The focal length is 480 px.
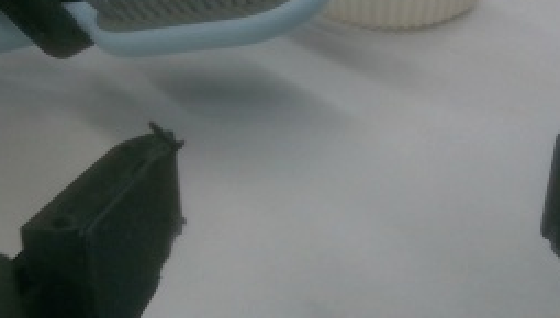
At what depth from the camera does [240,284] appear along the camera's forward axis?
17.5 centimetres

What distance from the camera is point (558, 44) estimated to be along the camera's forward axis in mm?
262

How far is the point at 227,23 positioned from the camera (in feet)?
0.63

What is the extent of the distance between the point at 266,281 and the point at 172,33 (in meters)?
0.11

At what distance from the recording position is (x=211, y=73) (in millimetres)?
267

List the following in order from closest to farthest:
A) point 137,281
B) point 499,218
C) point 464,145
point 137,281, point 499,218, point 464,145

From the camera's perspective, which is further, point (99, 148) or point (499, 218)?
point (99, 148)

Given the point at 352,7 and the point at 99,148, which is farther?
the point at 352,7

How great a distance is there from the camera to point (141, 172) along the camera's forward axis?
80mm

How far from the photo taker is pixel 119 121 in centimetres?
24.4

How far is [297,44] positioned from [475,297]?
17.5 centimetres

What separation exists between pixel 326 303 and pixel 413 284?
32 millimetres

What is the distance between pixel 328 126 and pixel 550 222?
14.4 centimetres

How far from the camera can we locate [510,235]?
17.8 centimetres

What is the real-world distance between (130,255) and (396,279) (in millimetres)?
118

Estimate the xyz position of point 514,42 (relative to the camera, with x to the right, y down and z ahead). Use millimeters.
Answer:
(139, -69, 267)

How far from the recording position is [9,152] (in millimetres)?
234

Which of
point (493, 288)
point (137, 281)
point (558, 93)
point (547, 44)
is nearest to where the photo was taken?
point (137, 281)

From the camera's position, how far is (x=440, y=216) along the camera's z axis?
0.19 meters

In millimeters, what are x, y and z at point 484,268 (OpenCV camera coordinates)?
(74, 40, 170)

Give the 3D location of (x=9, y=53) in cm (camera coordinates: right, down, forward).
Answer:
(-16.2, -6.4, 29.6)

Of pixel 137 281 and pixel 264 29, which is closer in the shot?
pixel 137 281

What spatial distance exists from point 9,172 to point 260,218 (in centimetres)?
11.9
